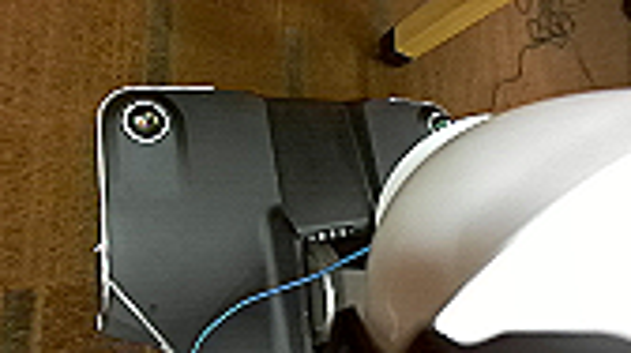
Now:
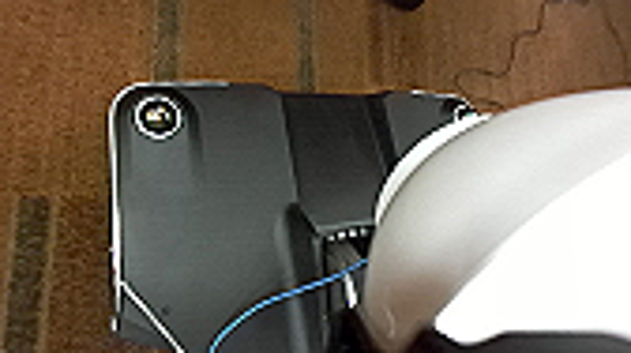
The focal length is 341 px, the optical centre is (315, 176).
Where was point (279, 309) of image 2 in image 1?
[264, 306]
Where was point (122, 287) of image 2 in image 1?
[110, 287]
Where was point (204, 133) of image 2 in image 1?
[191, 137]
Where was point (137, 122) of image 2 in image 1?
[125, 125]
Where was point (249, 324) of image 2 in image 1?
[234, 320]
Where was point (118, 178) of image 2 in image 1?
[106, 180]
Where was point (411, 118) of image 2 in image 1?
[389, 124]
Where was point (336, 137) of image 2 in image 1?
[318, 141]
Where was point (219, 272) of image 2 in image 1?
[205, 271]
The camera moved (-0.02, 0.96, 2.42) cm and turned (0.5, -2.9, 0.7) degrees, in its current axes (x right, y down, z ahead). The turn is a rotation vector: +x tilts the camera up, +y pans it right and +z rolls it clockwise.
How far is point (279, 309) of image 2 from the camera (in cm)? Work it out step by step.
Same point in image 1: (264, 306)
Lens distortion: small
With the camera's turn undone = (264, 306) rotated by (-0.5, 2.9, -0.7) degrees = (283, 309)
Shift in x = 283 − 279 = 4 px, too small to triangulate
Estimated depth ≈ 41.3 cm
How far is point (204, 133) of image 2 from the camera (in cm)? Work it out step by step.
Same point in image 1: (191, 137)
Lens distortion: small
With the camera's turn undone = (191, 137) rotated by (-0.5, 2.9, -0.7) degrees = (210, 142)
Shift in y = 142 − 133 = 9 px, too small to triangulate
Estimated depth ≈ 44.9 cm
